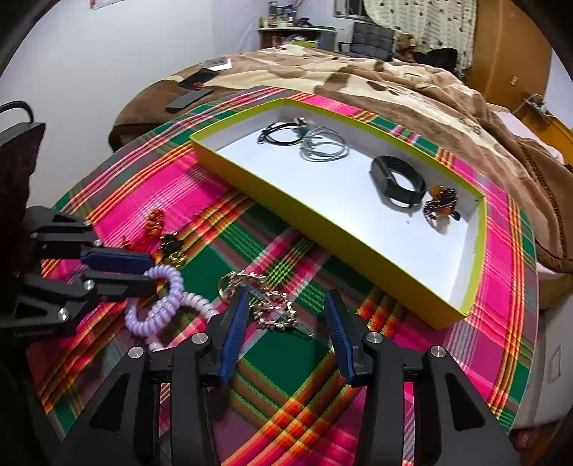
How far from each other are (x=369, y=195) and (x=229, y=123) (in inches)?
6.89

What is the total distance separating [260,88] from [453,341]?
0.51 metres

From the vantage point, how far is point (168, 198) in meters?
0.19

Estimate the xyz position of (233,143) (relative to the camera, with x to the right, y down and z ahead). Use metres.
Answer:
(-0.062, -0.116, 0.243)

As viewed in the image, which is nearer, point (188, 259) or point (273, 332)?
point (273, 332)

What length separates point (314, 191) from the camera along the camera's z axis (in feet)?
0.63

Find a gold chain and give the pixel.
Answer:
(273, 308)

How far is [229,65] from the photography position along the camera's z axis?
65.9 cm

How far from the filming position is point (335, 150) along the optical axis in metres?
0.23

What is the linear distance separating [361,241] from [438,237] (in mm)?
103

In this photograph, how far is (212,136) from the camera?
0.22 m

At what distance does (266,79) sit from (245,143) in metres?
0.53

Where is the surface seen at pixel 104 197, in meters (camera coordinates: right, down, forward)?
(-0.222, -0.052, 0.199)

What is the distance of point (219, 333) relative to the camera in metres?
0.08

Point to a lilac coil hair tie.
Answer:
(173, 286)

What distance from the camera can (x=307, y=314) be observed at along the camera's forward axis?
131 mm

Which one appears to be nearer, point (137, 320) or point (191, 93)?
point (137, 320)

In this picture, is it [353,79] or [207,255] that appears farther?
[353,79]

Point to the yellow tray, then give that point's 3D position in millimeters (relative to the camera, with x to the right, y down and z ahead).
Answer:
(322,228), at (24, -8, 143)

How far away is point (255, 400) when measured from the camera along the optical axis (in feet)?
0.33

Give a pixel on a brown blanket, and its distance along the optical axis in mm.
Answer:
(357, 72), 671 mm
